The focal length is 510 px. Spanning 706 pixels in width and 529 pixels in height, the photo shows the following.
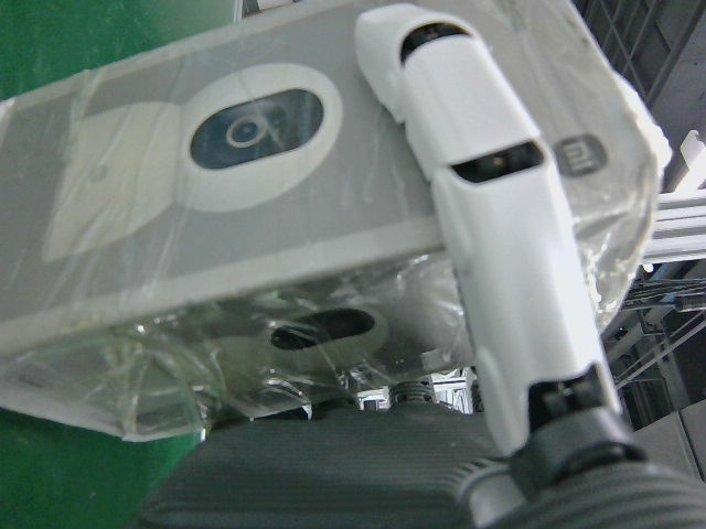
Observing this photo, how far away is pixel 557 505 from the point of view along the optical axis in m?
0.07

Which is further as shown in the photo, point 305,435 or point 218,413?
point 218,413

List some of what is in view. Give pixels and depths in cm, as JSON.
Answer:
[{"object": "box", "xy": [277, 187], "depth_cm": 10.1}]

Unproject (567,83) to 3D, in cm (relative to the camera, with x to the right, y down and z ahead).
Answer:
(4.0, -3.5, 9.5)

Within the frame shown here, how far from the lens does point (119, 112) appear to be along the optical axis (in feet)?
0.41

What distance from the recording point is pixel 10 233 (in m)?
0.11

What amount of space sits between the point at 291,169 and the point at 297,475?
0.06m

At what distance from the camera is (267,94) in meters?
0.11

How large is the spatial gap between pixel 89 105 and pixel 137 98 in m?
0.01

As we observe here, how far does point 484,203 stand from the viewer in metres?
0.08

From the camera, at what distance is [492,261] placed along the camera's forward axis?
77mm

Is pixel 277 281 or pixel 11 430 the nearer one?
pixel 277 281

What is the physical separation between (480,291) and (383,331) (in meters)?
0.04

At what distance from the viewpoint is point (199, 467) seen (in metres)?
0.10

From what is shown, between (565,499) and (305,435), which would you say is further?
(305,435)

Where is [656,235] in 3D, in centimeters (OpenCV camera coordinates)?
(28.0, -3.0, 47.3)

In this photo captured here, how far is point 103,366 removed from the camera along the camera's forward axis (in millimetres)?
109

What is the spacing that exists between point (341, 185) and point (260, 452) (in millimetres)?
56
